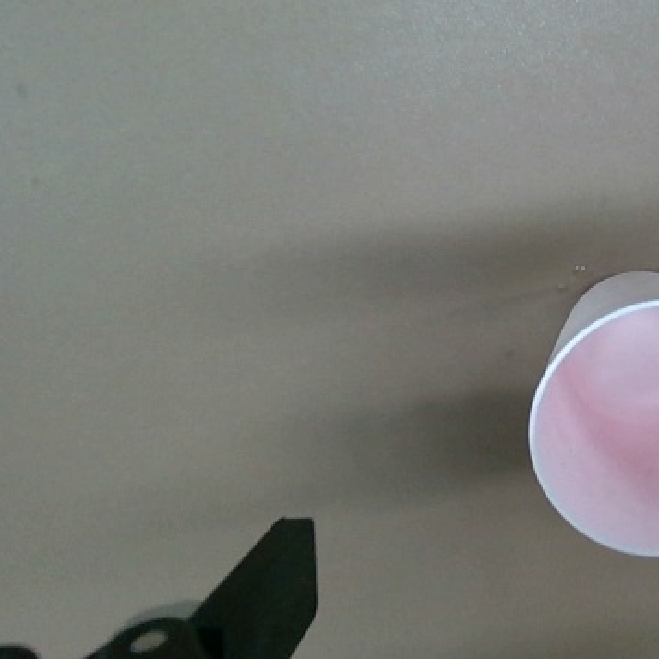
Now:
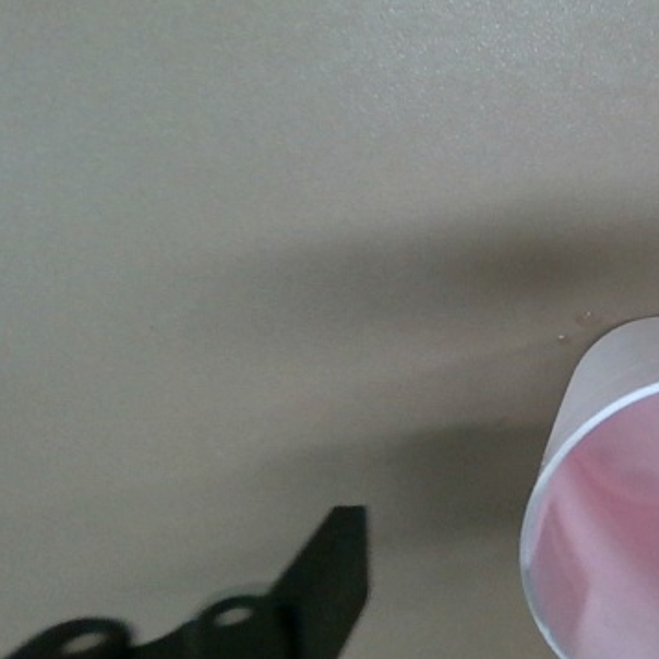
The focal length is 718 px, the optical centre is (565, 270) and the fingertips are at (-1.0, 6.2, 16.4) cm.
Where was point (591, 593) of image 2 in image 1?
[580, 473]
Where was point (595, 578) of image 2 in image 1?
[582, 464]
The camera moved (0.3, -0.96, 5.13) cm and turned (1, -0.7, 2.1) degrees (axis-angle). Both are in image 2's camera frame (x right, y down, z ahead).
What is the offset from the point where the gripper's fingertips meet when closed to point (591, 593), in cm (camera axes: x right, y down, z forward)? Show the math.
Match in image 1: (580, 473)
Lens distortion: small
Corrected for the turn = (580, 473) rotated by (-1, 0.7, -2.1) degrees = (597, 486)
Parallax in y = 486 - 593 = -107 px
Pixels from centre = 486 - 270 = 216 px
Depth = (focal length * move down - pixels from centre * move ahead) / parallax = (718 * (-0.96) - 216 * 5.13) / (-107) = (-689.28 - 1108.08) / (-107) = -1797.36 / (-107) = 16.8 cm
Right of the camera = (x - centre x) * depth / focal length = (591 - 565) * 16.8 / 718 = 0.6 cm
Down from the camera = (y - centre y) * depth / focal length = (593 - 270) * 16.8 / 718 = 7.6 cm
Offset = (right, down, depth) - fingertips = (0.6, 7.6, 16.8) - (-1.0, 6.2, 16.4) = (1.6, 1.4, 0.4) cm
Between the fingers? maybe
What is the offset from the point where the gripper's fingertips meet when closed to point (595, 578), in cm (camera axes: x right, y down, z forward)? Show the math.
Match in image 1: (582, 464)
Lens distortion: small
Corrected for the turn = (582, 464) rotated by (-1, 0.7, -2.1) degrees = (598, 477)
Parallax in y = 477 - 578 = -101 px
Pixels from centre = 477 - 270 = 207 px
Depth = (focal length * move down - pixels from centre * move ahead) / parallax = (718 * (-0.96) - 207 * 5.13) / (-101) = (-689.28 - 1061.91) / (-101) = -1751.19 / (-101) = 17.3 cm
Right of the camera = (x - centre x) * depth / focal length = (595 - 565) * 17.3 / 718 = 0.7 cm
Down from the camera = (y - centre y) * depth / focal length = (578 - 270) * 17.3 / 718 = 7.4 cm
Offset = (right, down, depth) - fingertips = (0.7, 7.4, 17.3) - (-1.0, 6.2, 16.4) = (1.7, 1.2, 0.9) cm
Between the fingers? maybe
